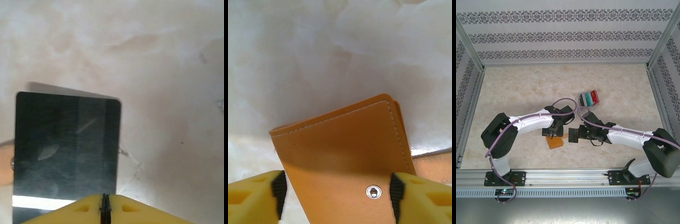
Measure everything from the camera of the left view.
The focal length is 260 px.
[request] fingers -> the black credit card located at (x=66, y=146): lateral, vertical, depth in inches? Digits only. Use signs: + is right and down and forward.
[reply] [-0.7, -0.1, +1.3]
